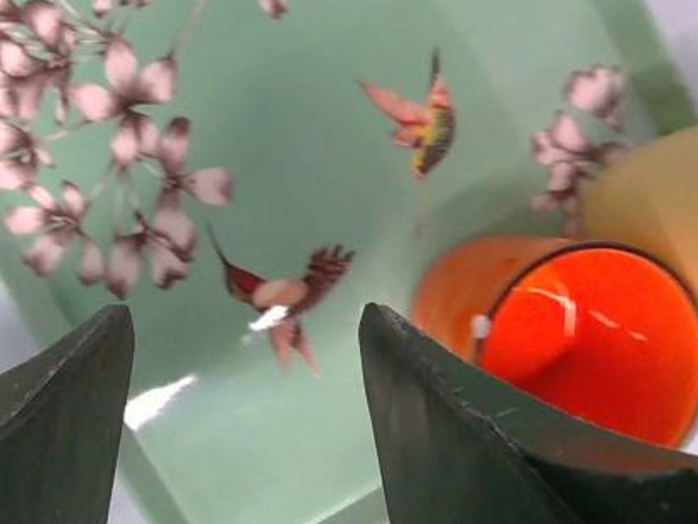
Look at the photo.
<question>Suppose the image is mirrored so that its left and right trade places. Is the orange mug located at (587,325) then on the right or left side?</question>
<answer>Left</answer>
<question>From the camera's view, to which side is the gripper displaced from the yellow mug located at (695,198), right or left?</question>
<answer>Left</answer>
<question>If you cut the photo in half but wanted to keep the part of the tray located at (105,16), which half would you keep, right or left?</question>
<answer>Left</answer>
